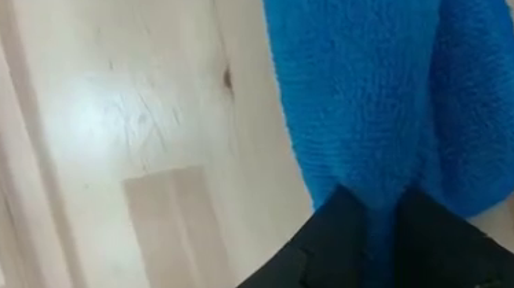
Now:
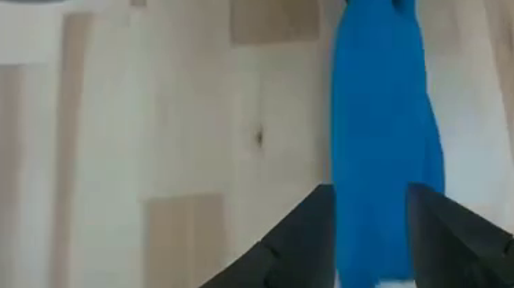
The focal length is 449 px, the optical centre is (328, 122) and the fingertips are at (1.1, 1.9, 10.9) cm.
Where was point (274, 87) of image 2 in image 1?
out of view
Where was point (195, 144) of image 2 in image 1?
[155, 101]
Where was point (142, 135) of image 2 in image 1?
[97, 97]
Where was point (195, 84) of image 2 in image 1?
[133, 13]
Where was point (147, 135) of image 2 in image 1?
[103, 96]
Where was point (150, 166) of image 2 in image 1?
[117, 137]
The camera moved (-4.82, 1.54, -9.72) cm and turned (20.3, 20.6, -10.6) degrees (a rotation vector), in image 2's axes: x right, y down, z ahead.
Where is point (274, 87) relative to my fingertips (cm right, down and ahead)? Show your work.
Match in image 1: out of view, so can't triangulate
Depth by eye: about 22.3 cm
Right of the camera = (x - centre x) * depth / focal length = (274 - 328) * 22.3 / 449 = -2.7 cm
Down from the camera = (y - centre y) * depth / focal length = (87 - 122) * 22.3 / 449 = -1.7 cm
From the fingertips = (right, down, depth) - fingertips = (-2.7, -1.7, 22.3) - (1.1, 1.9, 10.9) = (-3.8, -3.6, 11.4) cm
If I closed now, would that point be between the fingertips? no
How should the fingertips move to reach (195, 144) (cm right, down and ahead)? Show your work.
Match in image 1: (155, 101)
Lens distortion: small
With the camera's turn undone = (155, 101) rotated by (-20.3, -20.6, 10.6) degrees = (-92, 221)
Parallax in x = -92 - 195 = -287 px
Pixels from centre = -92 - 328 = -420 px
Depth = (focal length * move right - pixels from centre * move ahead) / parallax = (449 * (-4.82) - (-420) * (-9.72)) / (-287) = (-2164.18 - 4082.4) / (-287) = -6246.58 / (-287) = 21.8 cm
Right of the camera = (x - centre x) * depth / focal length = (195 - 328) * 21.8 / 449 = -6.5 cm
Down from the camera = (y - centre y) * depth / focal length = (144 - 122) * 21.8 / 449 = 1.1 cm
From the fingertips = (right, down, depth) - fingertips = (-6.5, 1.1, 21.8) - (1.1, 1.9, 10.9) = (-7.6, -0.8, 10.9) cm
If I closed now, would that point be between the fingertips? no
